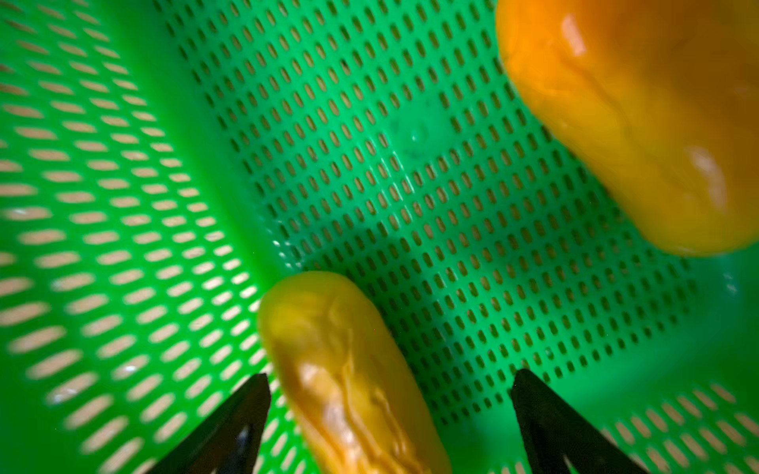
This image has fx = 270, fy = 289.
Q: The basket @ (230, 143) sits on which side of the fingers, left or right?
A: Left, no doubt.
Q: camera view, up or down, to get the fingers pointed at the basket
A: Up from the camera's view.
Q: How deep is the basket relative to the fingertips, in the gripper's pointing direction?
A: Still 80 millimeters.
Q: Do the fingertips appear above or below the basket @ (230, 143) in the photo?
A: In the photo, the fingertips are below the basket @ (230, 143).
